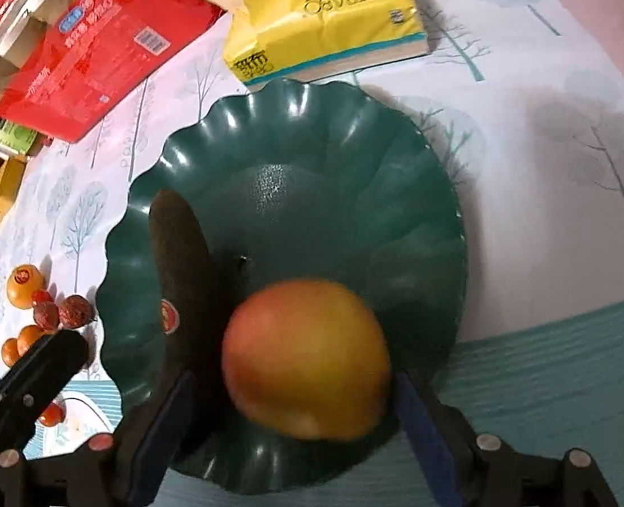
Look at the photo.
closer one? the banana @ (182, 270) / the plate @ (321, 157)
banana
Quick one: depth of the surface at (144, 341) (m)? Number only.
0.211
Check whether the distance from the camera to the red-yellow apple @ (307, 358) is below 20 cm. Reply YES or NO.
YES.
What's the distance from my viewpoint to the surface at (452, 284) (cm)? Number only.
13.2
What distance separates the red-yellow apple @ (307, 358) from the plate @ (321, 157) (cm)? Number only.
12.9
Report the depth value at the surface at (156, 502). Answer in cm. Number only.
18.4
